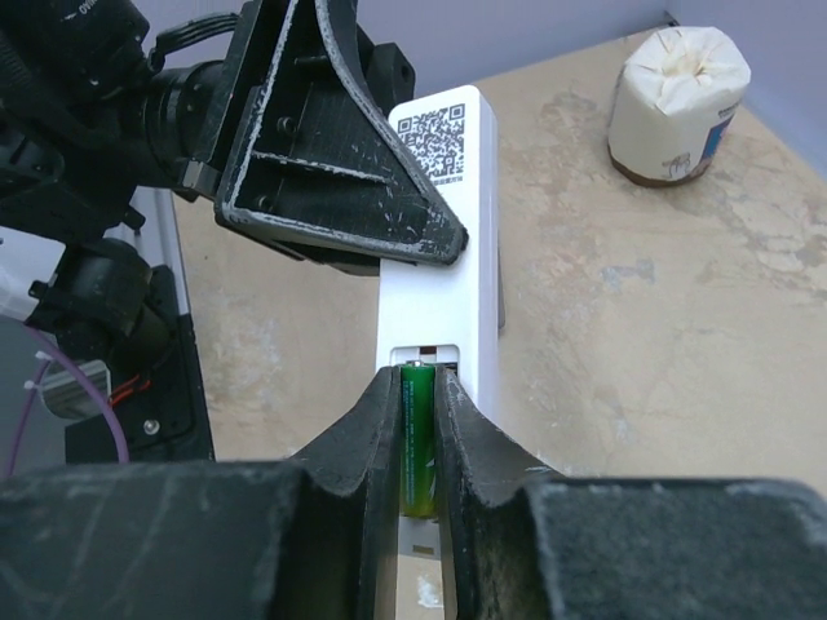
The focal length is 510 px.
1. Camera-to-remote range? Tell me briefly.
15 cm or so.
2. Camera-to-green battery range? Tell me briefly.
14 cm or so.
